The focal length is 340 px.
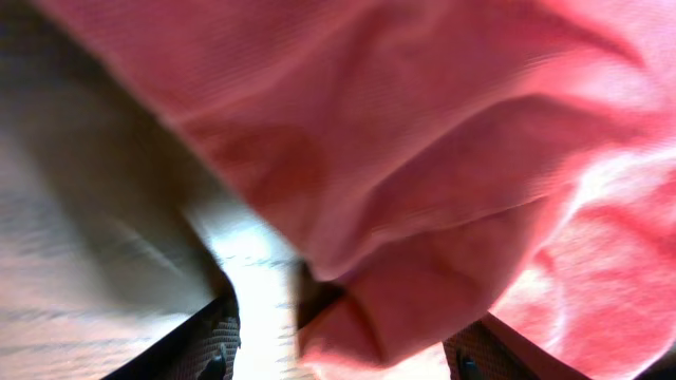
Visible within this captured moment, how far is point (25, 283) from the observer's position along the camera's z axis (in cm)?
7.4

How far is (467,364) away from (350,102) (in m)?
0.067

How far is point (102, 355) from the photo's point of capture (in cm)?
9.0

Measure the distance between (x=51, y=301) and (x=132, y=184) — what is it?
0.120 ft

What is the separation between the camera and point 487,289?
0.080 m

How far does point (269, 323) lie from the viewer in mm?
101

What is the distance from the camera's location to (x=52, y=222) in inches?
2.71

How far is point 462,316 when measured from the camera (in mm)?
82

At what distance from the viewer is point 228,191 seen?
0.077m

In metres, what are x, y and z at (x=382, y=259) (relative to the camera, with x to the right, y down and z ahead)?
(0.010, 0.017, 0.086)

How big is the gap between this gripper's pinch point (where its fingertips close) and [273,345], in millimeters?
28

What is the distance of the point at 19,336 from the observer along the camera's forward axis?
80 millimetres

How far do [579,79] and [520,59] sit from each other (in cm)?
1.9

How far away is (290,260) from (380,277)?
0.94 inches

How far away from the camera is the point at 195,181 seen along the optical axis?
0.241 ft

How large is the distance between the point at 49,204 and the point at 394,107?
71 mm

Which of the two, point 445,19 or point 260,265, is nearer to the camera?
point 445,19

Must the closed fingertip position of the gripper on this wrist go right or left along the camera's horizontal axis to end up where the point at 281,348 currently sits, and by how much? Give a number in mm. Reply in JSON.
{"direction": "left", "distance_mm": 18}

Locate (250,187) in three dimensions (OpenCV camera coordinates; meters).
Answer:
(-0.019, -0.001, 0.071)

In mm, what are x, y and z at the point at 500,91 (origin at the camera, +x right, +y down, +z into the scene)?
(34, -21, 73)

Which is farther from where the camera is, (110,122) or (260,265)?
(260,265)

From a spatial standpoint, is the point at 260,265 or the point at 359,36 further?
the point at 260,265

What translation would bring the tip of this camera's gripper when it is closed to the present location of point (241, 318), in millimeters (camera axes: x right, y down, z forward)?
(-28, 3, 3)

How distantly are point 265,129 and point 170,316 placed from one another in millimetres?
59
